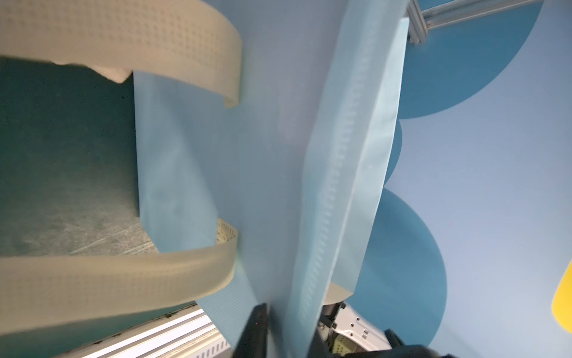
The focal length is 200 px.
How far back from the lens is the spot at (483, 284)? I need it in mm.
Approx. 535 millimeters.
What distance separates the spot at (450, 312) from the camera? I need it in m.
Approx. 0.586 meters.
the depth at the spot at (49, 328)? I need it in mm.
Approx. 241 millimeters.
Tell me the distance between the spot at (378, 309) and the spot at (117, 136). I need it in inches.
Approx. 34.0 inches.
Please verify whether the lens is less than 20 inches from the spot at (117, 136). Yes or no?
Yes.
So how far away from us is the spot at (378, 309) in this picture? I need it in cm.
Approx. 72.5 centimeters.
